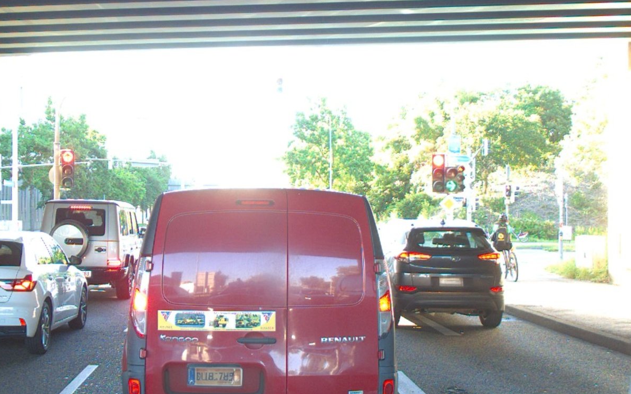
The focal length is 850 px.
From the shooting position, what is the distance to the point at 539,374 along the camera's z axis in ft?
30.4

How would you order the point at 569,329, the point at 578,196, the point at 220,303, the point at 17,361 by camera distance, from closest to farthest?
the point at 220,303 → the point at 17,361 → the point at 569,329 → the point at 578,196

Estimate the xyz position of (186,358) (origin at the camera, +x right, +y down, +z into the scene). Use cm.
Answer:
(-76, 92, 498)

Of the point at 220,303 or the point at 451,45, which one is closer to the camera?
the point at 220,303

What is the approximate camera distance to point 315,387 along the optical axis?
16.5 feet

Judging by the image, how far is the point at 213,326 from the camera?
4.99 meters

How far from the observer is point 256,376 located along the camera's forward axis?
496cm

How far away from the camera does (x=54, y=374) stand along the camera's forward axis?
28.4 ft

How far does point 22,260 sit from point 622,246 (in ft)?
46.6

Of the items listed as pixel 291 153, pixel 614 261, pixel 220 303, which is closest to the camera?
pixel 220 303

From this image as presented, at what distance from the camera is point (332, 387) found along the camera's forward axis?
504 cm

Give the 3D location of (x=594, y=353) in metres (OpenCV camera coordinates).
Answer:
(3.51, 1.88, 10.89)

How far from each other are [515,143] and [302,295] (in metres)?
67.5

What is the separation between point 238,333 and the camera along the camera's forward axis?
16.5 ft

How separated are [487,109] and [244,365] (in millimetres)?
68180

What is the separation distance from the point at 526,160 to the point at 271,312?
70.4 meters

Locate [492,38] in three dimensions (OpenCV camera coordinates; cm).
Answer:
(380, -326, 1882)

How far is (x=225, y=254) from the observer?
5056 millimetres

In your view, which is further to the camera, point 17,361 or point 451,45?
point 451,45

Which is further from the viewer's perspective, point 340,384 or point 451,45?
point 451,45

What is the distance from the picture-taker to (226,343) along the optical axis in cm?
500

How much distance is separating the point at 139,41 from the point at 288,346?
1419 cm

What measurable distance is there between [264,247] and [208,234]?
0.35m
